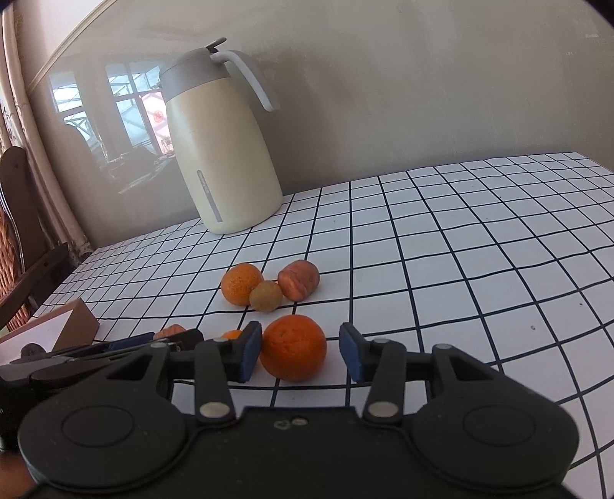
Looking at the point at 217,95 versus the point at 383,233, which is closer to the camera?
the point at 383,233

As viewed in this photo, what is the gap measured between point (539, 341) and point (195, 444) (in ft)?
0.620

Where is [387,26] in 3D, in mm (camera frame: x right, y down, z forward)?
(133, -361, 316)

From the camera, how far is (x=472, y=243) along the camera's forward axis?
0.747ft

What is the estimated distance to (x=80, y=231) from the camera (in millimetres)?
621

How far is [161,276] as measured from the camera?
356 millimetres

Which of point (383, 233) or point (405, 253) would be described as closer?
point (405, 253)

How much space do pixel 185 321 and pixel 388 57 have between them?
0.456 meters

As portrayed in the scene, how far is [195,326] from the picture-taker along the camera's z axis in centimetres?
24.8

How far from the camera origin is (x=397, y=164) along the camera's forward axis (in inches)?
17.26

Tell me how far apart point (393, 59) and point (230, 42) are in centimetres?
26.5

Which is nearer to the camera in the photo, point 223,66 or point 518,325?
point 518,325

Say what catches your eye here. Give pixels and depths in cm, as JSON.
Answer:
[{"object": "large orange", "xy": [294, 347], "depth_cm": 14.8}]

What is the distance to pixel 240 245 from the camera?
0.363 m

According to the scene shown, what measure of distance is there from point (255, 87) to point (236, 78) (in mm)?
92

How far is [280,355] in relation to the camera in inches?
5.83

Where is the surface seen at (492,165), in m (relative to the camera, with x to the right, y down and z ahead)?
(0.297, -0.149, 0.354)

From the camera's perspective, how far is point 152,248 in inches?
18.25
